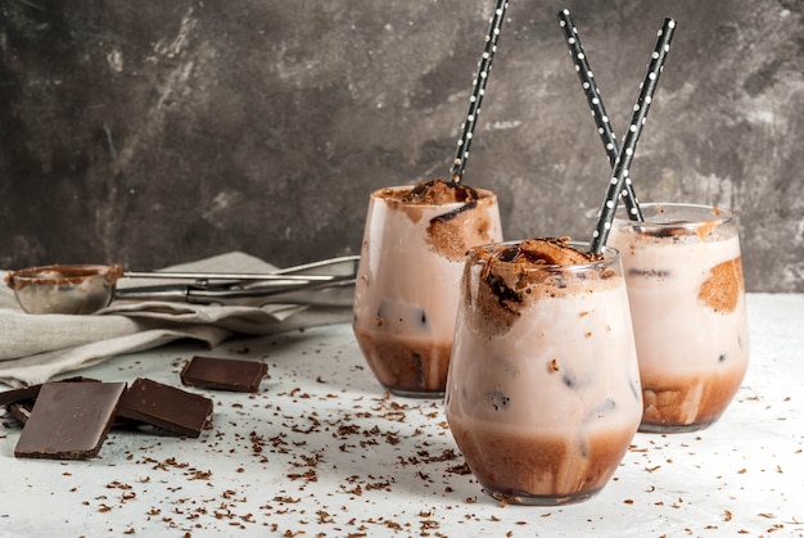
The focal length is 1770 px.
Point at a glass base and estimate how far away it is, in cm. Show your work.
Pixel: (541, 498)
Edges: (483, 489), (594, 496)
Size in the image = sqrt((594 - 483)^2 + (496 - 489)^2) = 111 px
True size: about 4.7 cm
Distance = focal length * true size / size in the image = 1770 * 4.7 / 111 = 74.9 cm
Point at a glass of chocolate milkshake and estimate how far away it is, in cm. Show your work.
Pixel: (543, 370)
Edges: (541, 239), (543, 503)
Size in the image = sqrt((543 - 541)^2 + (503 - 239)^2) = 264 px
True size: about 11.0 cm
Distance = focal length * true size / size in the image = 1770 * 11.0 / 264 = 73.8 cm
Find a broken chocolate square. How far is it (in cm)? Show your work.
Pixel: (69, 420)
Edges: (14, 453), (125, 385)
Size in the image = sqrt((125 - 14)^2 + (453 - 385)^2) = 130 px
True size: about 6.1 cm
Distance = focal length * true size / size in the image = 1770 * 6.1 / 130 = 83.1 cm
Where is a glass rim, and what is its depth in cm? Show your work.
Pixel: (554, 267)
Edges: (470, 249), (619, 261)
Size in the image = sqrt((619 - 470)^2 + (261 - 249)^2) = 149 px
True size: about 6.4 cm
Distance = focal length * true size / size in the image = 1770 * 6.4 / 149 = 76.0 cm
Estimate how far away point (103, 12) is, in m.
1.181
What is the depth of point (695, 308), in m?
0.827
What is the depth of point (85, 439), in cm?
81.2
